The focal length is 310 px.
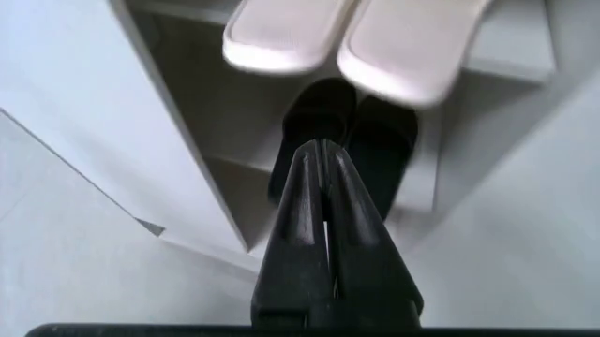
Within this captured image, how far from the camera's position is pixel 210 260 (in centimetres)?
69.9

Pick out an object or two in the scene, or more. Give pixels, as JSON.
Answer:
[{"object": "black slippers", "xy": [347, 140]}]

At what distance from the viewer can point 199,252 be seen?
700mm

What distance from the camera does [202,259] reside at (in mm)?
700

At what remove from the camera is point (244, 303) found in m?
0.640
